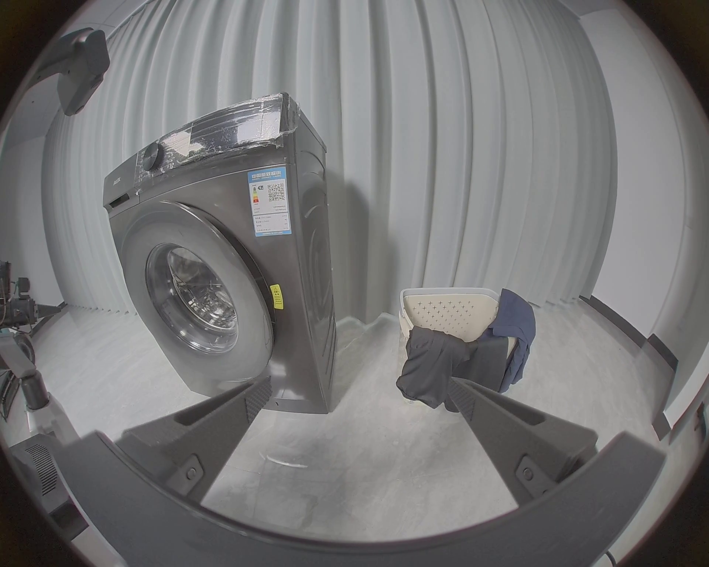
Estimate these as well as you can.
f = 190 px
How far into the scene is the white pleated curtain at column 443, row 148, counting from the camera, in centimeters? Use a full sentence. From where the picture was taken, the white pleated curtain at column 443, row 148 is about 70.4 centimeters away.
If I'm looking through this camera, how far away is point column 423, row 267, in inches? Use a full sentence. The range from the camera to point column 423, row 267 is 37.0 inches.
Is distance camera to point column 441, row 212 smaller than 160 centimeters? yep
